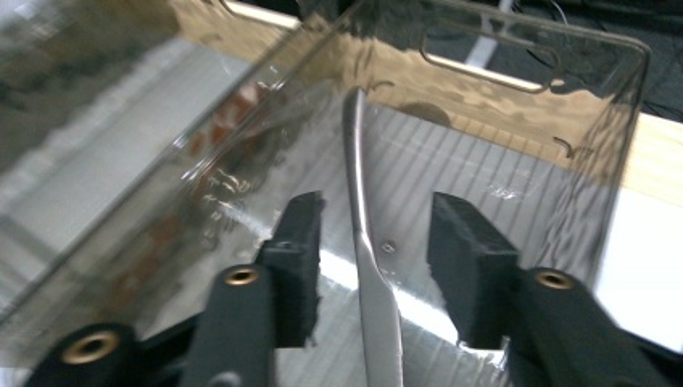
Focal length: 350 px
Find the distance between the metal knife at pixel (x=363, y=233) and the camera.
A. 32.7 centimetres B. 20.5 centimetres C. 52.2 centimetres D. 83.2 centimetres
B
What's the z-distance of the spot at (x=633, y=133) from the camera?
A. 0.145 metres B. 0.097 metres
A
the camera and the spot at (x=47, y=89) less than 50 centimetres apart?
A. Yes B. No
A
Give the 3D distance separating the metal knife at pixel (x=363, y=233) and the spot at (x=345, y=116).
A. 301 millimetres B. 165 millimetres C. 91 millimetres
C
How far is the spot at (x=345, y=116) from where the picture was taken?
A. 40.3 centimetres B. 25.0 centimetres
B
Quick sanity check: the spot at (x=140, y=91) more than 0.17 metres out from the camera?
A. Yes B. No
A
